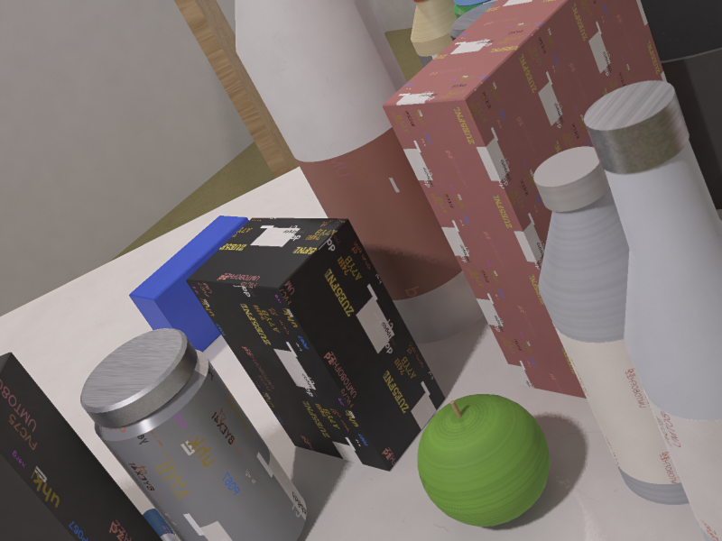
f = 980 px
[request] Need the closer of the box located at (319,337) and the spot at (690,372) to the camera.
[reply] It's the spot at (690,372).
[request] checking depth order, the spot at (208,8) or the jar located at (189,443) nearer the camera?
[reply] The jar located at (189,443) is nearer the lens.
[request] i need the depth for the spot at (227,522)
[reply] Looks like 53.9cm.
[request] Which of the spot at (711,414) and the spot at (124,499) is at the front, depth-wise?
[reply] The spot at (711,414) is nearer.
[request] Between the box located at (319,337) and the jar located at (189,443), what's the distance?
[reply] Approximately 9.1cm.
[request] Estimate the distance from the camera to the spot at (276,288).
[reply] Around 52.4cm.
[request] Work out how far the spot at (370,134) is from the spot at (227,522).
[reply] About 24.5cm.
